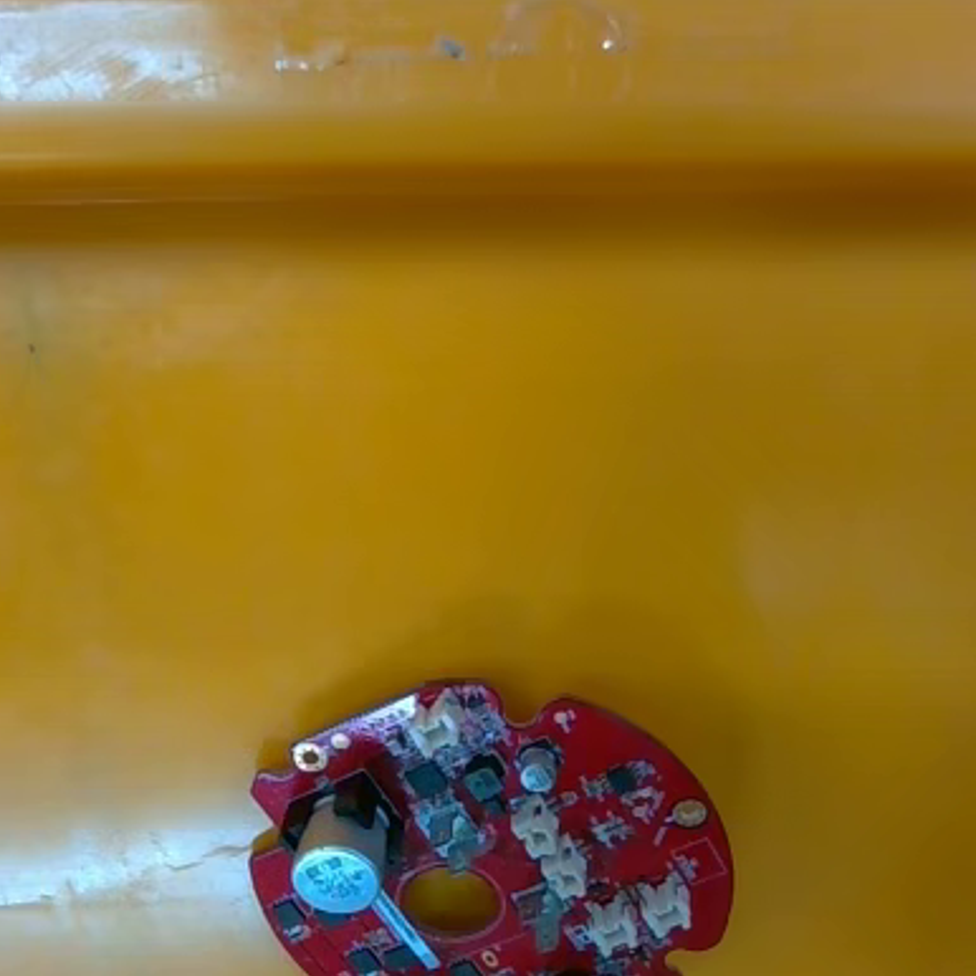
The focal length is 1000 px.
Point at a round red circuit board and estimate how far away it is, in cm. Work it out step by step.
Position in the image: (628, 853)
Edge pixels: (277, 932), (701, 787)
Size in the image = sqrt((701 - 277)^2 + (932 - 787)^2) = 448 px
Real size: about 8.9 cm
Distance from the camera = focal length * real size / size in the image = 1000 * 8.9 / 448 = 19.9 cm
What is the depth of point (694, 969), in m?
0.213
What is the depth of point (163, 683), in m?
0.182
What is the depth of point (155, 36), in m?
0.087
